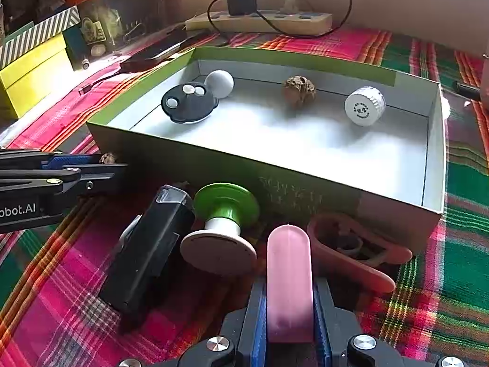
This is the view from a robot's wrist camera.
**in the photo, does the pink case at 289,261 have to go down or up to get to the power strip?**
up

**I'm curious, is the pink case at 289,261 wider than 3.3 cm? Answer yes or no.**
no

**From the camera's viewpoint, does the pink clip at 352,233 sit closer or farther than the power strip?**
closer

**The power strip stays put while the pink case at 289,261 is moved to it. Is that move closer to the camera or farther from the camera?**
farther

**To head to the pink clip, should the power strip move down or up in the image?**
down

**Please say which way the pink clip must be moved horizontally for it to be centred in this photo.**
left

